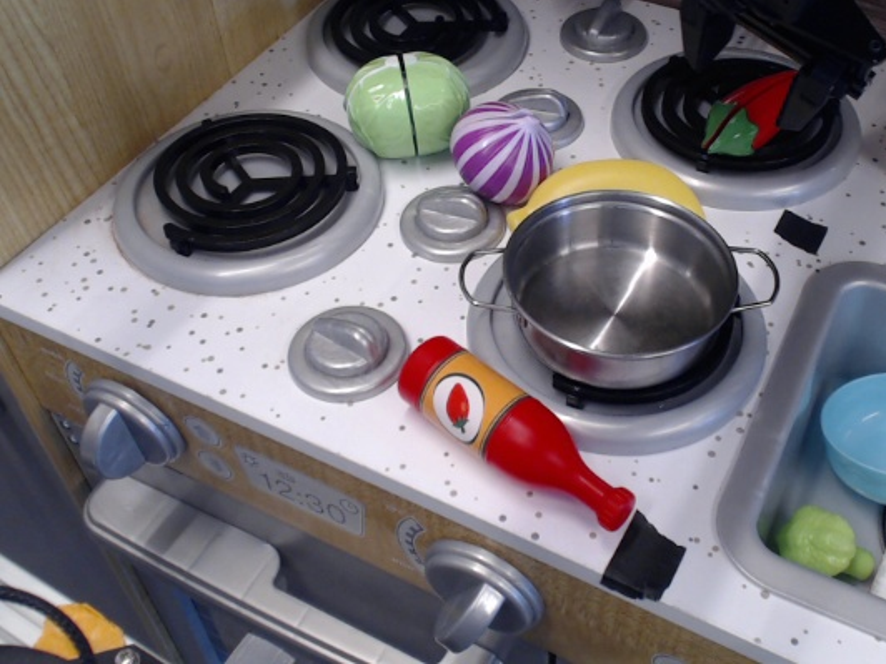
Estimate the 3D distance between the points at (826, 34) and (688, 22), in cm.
6.9
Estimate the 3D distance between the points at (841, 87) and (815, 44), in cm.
2.2
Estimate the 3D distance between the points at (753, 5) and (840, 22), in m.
0.036
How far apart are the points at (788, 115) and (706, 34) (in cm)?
5.3
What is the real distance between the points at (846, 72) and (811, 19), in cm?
2.9
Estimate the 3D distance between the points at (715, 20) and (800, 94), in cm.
5.6
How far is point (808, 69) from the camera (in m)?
0.429
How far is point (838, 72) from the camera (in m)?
0.424
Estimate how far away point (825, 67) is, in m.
0.426
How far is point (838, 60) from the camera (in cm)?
42.3
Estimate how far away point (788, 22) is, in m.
0.418
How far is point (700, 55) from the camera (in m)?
0.480
